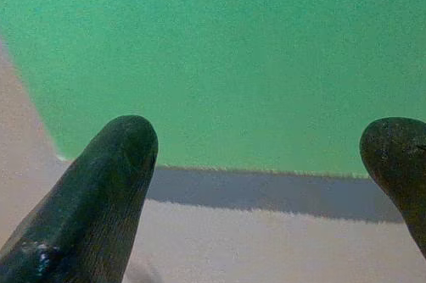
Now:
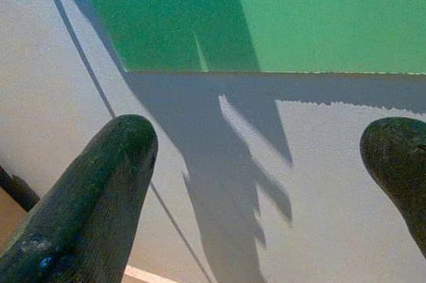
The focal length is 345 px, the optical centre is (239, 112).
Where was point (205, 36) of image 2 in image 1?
hidden
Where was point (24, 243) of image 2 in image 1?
on the gripper
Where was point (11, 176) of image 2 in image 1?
out of view
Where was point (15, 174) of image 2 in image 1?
out of view
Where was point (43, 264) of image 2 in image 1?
on the gripper
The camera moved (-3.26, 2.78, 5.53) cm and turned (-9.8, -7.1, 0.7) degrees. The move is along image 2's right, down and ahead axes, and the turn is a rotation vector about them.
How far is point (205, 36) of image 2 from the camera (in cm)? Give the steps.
Match in image 1: hidden, so can't triangulate
Depth ≈ 22.6 cm
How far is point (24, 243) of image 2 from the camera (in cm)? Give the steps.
Match in image 1: it moves with the camera, so can't triangulate
Depth ≈ 5.6 cm
